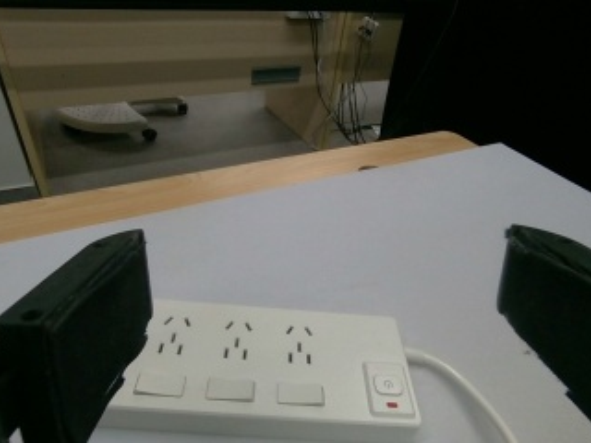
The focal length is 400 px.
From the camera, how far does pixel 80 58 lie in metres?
1.213

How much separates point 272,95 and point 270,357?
2.038m

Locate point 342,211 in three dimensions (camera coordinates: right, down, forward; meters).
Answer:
(0.054, -0.012, 0.465)

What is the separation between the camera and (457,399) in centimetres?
29.3

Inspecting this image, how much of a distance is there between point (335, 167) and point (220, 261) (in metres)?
0.274

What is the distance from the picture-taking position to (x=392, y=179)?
53.6cm

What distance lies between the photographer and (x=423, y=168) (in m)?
0.572

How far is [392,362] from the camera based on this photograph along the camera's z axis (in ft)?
0.929

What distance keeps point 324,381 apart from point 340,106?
1.659m

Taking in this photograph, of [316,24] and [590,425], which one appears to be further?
[316,24]

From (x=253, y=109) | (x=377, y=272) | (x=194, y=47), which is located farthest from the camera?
(x=253, y=109)

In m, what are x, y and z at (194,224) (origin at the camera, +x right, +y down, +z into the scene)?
(-0.105, 0.003, 0.414)

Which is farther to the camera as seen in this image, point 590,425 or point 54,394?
point 590,425

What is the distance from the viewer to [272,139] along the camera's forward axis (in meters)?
1.929

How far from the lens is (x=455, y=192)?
1.736ft

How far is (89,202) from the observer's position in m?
0.454

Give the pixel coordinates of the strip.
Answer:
[265,368]

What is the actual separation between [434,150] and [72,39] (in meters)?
1.117
